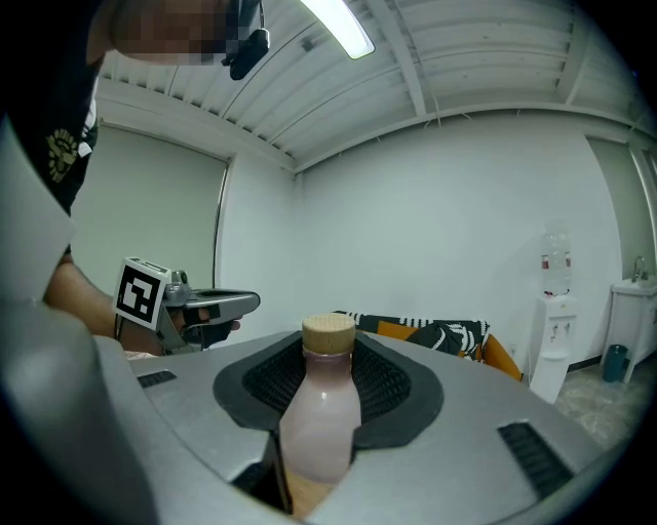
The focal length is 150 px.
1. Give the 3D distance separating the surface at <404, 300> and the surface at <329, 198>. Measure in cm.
approximately 156.7 cm
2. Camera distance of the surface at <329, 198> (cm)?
approximately 202.3 cm
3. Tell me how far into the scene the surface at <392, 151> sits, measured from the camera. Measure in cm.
approximately 151.9 cm
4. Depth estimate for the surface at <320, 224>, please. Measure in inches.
approximately 81.8 in
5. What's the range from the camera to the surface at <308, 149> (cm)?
approximately 203.6 cm
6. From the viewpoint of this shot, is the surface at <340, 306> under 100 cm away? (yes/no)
no
